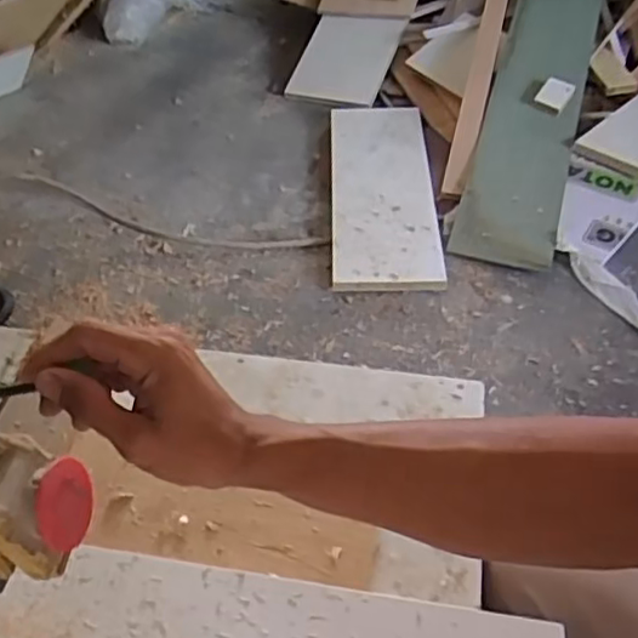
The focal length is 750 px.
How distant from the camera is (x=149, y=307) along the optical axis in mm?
1099

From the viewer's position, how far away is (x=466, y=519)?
1.372ft

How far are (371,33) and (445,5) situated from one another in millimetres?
155

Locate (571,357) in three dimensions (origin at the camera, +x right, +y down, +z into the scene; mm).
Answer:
(339, 51, 1013)

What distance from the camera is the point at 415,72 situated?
4.658 feet

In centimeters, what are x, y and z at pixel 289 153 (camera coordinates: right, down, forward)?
(-5.5, -30.4, 137.0)

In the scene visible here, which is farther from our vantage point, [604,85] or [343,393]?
[604,85]

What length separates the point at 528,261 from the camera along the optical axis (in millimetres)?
1130

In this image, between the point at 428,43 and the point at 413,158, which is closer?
the point at 413,158

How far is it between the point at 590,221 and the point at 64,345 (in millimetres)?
953

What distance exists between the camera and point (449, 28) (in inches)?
55.77

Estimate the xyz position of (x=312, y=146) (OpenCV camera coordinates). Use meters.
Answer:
(-0.013, -0.321, 1.388)

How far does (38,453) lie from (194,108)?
4.133ft

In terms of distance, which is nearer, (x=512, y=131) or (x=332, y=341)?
(x=332, y=341)

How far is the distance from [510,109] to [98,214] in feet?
2.396

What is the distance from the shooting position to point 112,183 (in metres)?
1.305

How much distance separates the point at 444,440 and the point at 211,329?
2.241ft

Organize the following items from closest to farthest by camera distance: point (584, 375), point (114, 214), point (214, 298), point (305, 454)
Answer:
1. point (305, 454)
2. point (584, 375)
3. point (214, 298)
4. point (114, 214)

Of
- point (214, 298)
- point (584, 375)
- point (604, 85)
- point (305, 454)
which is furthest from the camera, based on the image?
point (604, 85)

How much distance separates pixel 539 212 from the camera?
3.880ft

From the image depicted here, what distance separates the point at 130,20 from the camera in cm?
166.3

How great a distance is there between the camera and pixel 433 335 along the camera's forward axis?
3.435 ft

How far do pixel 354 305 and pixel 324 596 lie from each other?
1.963 ft
